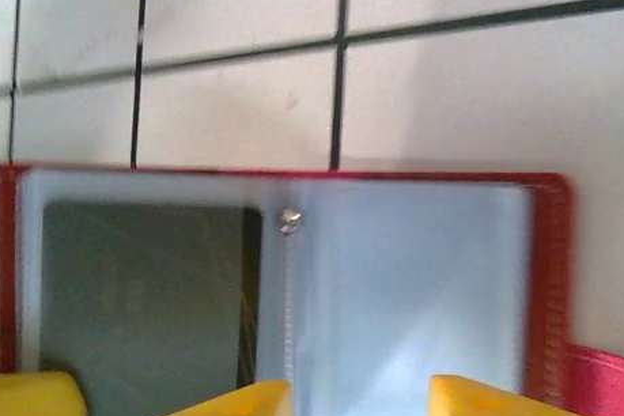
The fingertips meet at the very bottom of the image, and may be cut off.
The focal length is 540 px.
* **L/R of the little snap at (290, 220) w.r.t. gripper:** left
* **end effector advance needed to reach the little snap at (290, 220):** 74 mm
